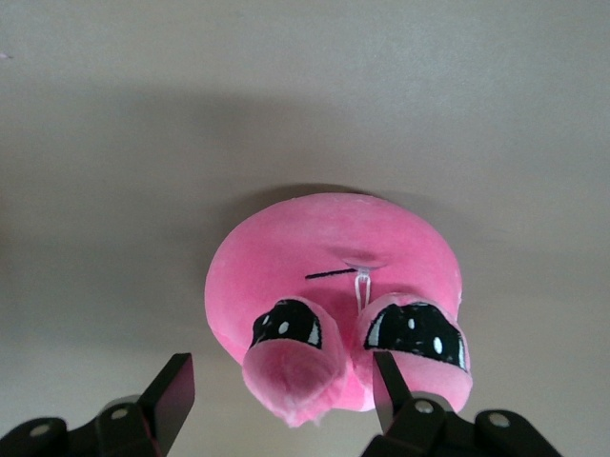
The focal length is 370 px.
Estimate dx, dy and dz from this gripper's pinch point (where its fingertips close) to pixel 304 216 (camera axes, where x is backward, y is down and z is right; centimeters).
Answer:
(-7.2, -6.8, 0.9)

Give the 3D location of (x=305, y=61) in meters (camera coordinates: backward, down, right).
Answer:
(-0.279, -0.128, -0.001)

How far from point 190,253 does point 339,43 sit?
220mm

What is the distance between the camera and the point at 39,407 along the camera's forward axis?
1.367 feet

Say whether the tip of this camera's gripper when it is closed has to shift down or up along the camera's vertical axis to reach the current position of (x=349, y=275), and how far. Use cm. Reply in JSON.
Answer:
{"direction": "up", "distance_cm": 3.5}

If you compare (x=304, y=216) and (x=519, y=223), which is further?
(x=519, y=223)

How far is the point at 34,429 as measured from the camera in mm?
98

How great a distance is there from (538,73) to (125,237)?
0.37 metres

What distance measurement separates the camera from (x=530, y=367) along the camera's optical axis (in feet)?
1.23

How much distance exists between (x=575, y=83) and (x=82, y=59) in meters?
0.38

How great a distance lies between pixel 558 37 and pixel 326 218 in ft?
0.72

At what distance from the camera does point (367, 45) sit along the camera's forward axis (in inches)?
10.78

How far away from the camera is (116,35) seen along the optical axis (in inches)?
10.92

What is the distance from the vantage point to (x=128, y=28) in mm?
275

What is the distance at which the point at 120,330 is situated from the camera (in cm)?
37.5

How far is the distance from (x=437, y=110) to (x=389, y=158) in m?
0.05

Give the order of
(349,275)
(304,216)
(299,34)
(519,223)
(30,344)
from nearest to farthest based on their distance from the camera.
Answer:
1. (349,275)
2. (304,216)
3. (299,34)
4. (519,223)
5. (30,344)

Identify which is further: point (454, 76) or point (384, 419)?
point (454, 76)

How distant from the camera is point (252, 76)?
11.21 inches

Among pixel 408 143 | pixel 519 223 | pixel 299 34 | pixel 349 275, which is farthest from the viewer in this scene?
pixel 519 223

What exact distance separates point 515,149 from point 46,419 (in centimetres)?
33.3

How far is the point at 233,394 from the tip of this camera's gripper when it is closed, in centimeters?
27.5

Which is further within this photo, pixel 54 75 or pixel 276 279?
pixel 54 75

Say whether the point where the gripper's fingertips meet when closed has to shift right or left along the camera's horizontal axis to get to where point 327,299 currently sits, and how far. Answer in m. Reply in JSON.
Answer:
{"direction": "right", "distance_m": 0.022}

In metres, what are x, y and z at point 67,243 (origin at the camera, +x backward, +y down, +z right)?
(-0.342, 0.012, -0.225)

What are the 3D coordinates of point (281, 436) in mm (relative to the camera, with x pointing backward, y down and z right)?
(-421, 238, -29)

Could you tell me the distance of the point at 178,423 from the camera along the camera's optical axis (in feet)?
0.44
